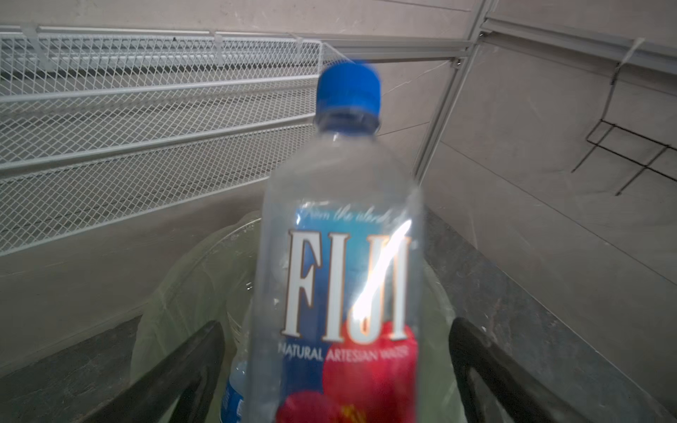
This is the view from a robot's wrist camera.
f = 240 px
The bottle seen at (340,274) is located 3 cm from the end effector's fingertips.
